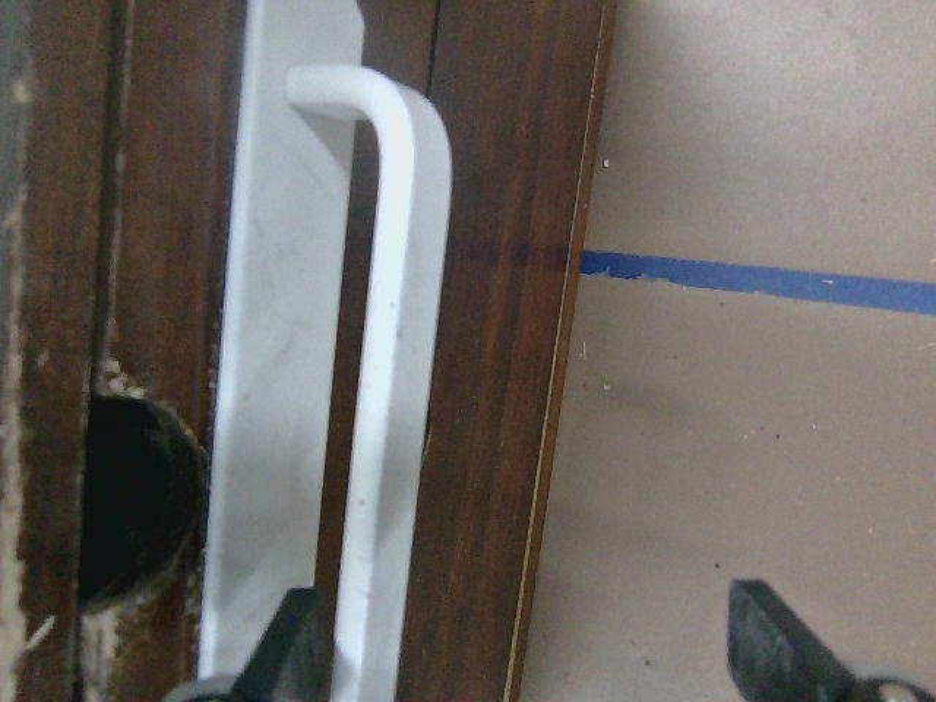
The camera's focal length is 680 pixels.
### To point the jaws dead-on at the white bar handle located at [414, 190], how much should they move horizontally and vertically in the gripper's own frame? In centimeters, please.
It needs 2.2 centimetres left and 9.0 centimetres up.

